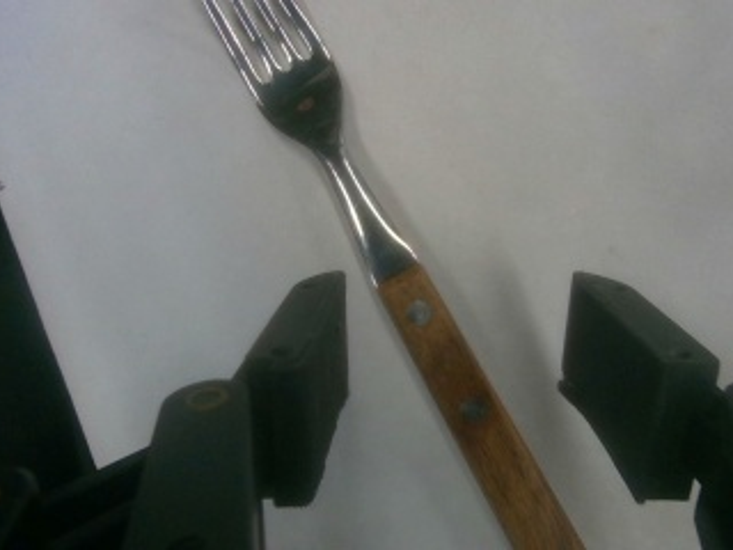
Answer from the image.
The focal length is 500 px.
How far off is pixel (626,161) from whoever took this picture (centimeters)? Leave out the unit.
12.6
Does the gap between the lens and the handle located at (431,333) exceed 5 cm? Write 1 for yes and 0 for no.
1
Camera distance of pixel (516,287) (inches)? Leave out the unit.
5.1
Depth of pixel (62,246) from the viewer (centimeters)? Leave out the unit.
14.9
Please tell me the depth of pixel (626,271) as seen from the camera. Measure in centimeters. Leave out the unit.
12.5
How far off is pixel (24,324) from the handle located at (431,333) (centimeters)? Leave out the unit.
13.4
